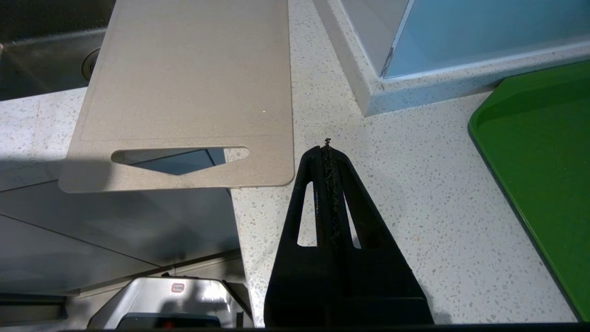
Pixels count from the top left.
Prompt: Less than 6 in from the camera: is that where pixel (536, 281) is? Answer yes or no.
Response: No

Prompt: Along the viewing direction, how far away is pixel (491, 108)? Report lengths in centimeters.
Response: ~35.0 cm

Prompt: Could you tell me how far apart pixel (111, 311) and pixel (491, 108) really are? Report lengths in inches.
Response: ~37.9 in

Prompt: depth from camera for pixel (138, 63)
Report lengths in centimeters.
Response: ~39.0 cm

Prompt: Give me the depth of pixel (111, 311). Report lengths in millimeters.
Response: ~794 mm

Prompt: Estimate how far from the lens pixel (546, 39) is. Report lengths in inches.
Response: ~13.4 in

